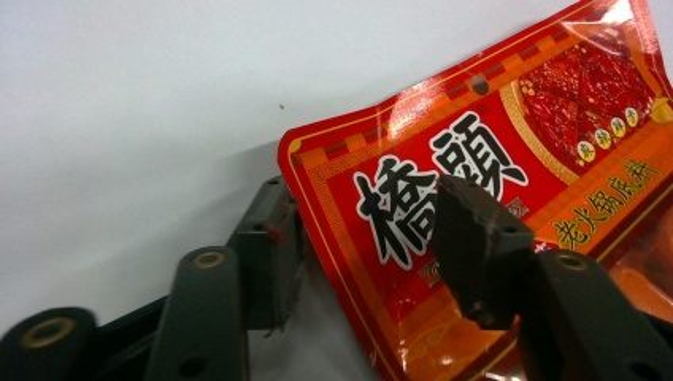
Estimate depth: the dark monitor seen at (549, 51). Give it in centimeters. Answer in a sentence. This image doesn't seem to have a dark monitor in it.
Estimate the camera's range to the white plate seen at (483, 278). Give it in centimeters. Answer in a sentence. This photo doesn't show any white plate.
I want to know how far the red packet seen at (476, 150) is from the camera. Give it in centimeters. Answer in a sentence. The picture puts the red packet seen at (476, 150) at a depth of 13 centimeters.
